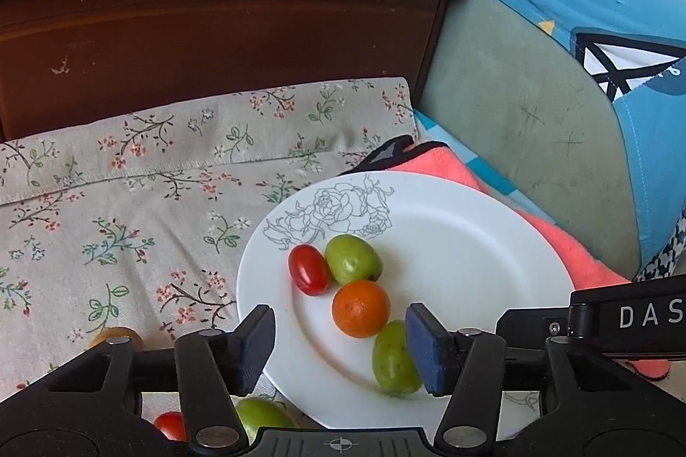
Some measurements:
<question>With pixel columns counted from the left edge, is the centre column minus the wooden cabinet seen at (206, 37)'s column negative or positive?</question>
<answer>positive</answer>
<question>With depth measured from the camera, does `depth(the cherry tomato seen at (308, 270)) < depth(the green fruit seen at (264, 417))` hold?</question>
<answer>no</answer>
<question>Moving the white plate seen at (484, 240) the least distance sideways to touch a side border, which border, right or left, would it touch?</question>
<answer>right</answer>
